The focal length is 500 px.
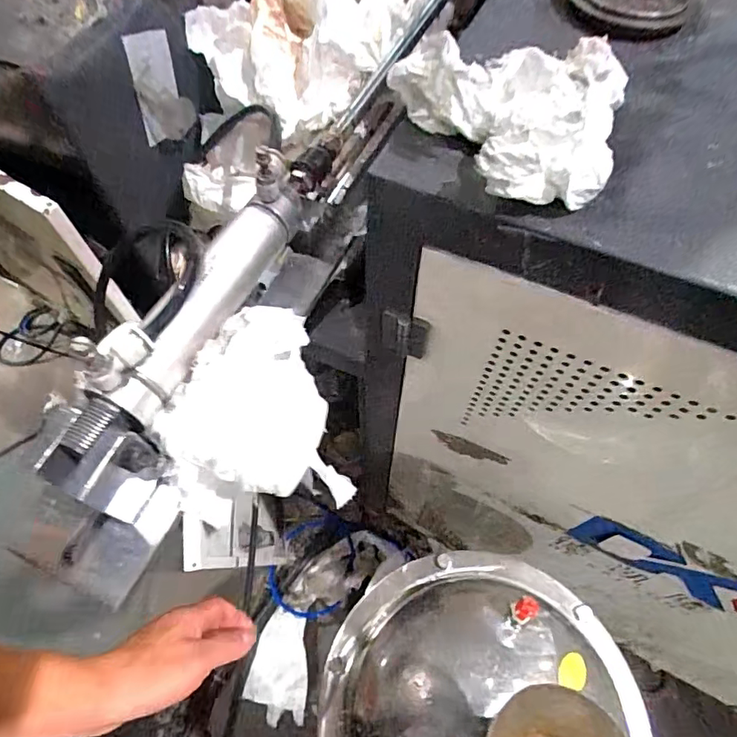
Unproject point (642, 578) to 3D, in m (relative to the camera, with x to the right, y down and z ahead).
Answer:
(0.349, 0.268, 0.636)

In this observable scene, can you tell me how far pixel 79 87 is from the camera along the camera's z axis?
37.8 centimetres

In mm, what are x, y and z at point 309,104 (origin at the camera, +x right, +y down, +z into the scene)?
(-49, -221, 418)

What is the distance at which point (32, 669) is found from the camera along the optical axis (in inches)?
12.06

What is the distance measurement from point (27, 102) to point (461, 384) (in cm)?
41.1

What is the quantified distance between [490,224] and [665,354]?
13.7 centimetres

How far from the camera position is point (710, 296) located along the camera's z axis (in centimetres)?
26.5

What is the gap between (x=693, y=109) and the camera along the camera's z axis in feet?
1.07

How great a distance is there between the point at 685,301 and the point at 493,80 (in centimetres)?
16.9

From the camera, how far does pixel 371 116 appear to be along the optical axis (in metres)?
0.43

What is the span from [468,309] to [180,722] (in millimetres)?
1012

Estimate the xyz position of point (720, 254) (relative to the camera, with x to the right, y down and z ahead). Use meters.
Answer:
(0.185, -0.060, 0.262)

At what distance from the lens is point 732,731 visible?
958mm

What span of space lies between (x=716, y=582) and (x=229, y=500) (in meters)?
0.55

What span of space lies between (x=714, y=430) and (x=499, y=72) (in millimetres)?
274

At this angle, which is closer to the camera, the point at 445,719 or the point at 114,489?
the point at 114,489

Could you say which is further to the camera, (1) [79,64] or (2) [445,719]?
(2) [445,719]

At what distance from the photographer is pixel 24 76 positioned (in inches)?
14.07

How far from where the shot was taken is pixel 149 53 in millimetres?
406

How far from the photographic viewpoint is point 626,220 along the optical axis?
10.81 inches

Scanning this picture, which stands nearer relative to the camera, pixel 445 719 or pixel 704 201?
pixel 704 201

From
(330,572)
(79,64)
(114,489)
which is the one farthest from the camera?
(330,572)

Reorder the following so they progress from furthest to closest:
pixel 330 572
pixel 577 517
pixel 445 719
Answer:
pixel 330 572 > pixel 577 517 > pixel 445 719
